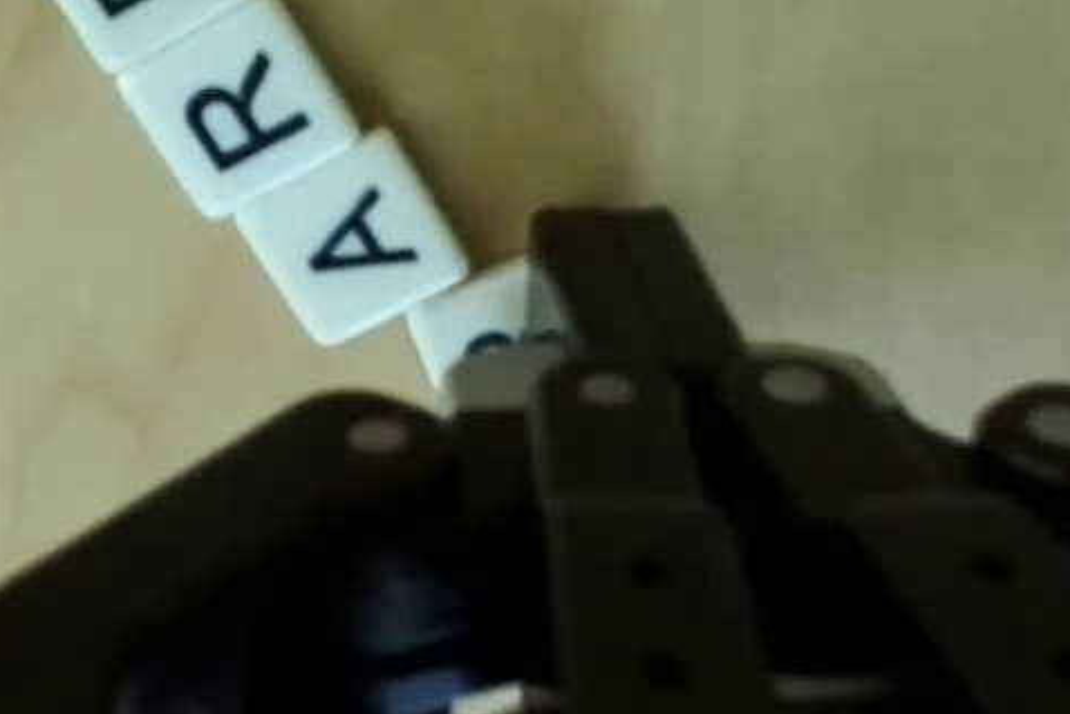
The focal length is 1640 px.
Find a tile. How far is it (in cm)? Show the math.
Location: (233, 101)
Opposite edges: (160, 153), (317, 62)
Span in the image = sqrt((317 - 160)^2 + (153 - 62)^2) = 181 px
Physical span ≈ 1.8 cm
Distance = focal length * physical span / span in the image = 1640 * 1.8 / 181 = 16.3 cm
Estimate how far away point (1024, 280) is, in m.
0.171
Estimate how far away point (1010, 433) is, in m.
0.120
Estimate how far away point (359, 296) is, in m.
0.169
